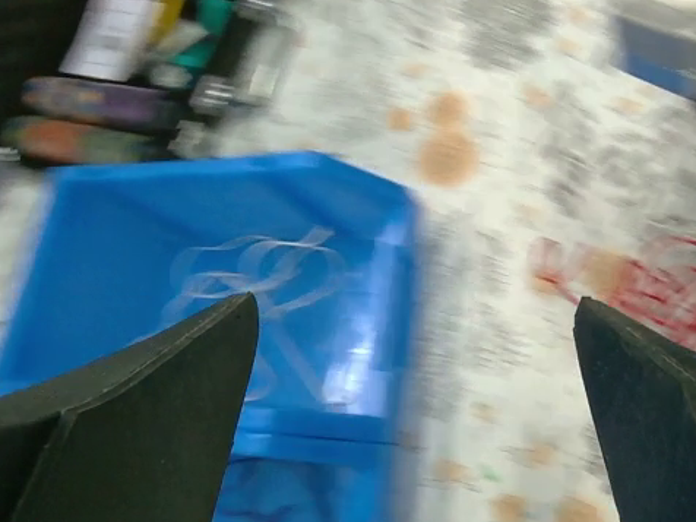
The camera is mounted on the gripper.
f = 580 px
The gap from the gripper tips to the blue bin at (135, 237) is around 346 millimetres.
